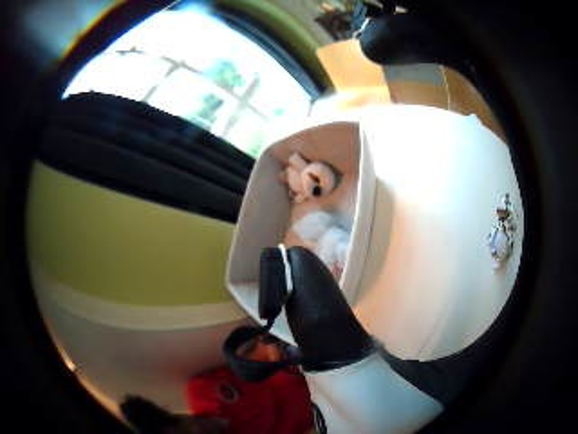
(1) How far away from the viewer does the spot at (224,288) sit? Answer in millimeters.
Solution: 489 mm.
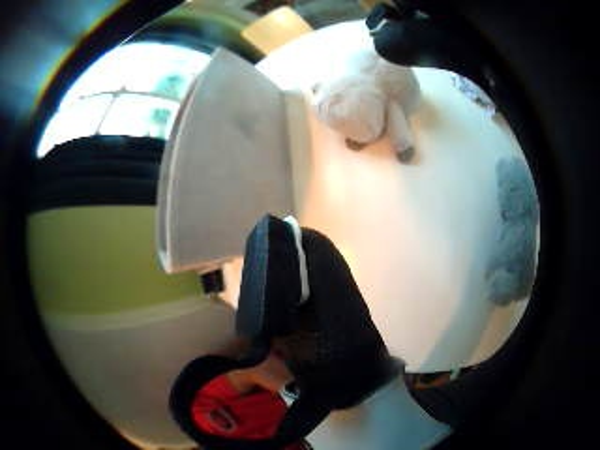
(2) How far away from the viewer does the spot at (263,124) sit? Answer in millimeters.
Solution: 180 mm.
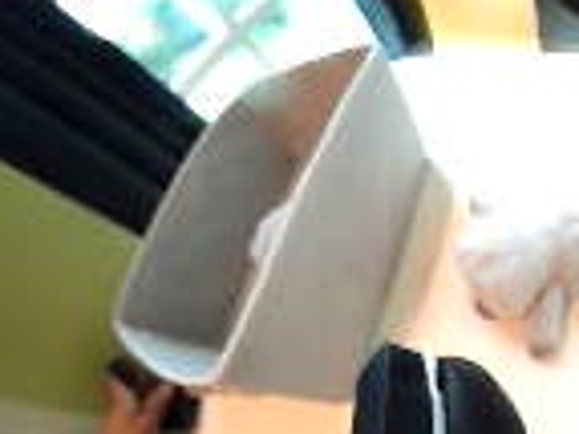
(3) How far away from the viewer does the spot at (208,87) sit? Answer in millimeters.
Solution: 1214 mm.
